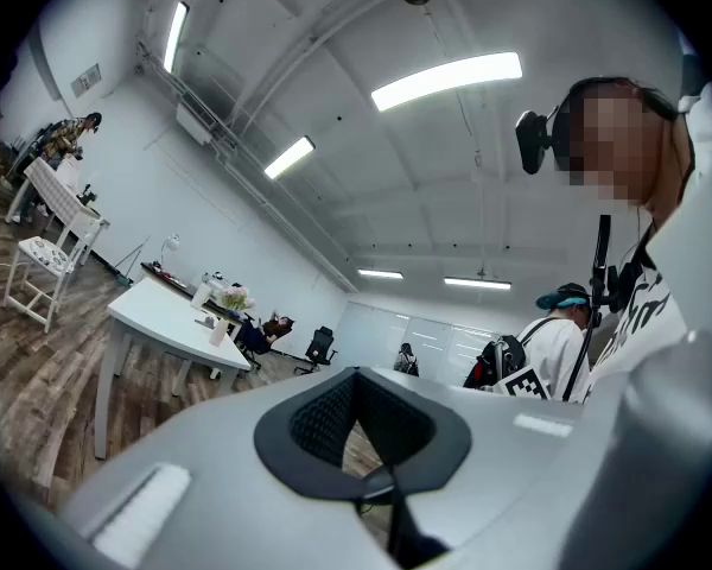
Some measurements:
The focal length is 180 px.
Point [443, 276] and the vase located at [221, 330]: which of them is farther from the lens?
Point [443, 276], I'd say.
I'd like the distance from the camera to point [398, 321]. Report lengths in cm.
Looks like 476.8 cm.
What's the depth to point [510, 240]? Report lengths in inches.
Its depth is about 109.9 in.
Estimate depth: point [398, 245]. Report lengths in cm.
The depth is 455.4 cm.
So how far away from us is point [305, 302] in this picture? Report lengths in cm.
Maybe 498.3 cm.
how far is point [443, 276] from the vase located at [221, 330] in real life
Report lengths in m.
My estimate is 5.025 m.
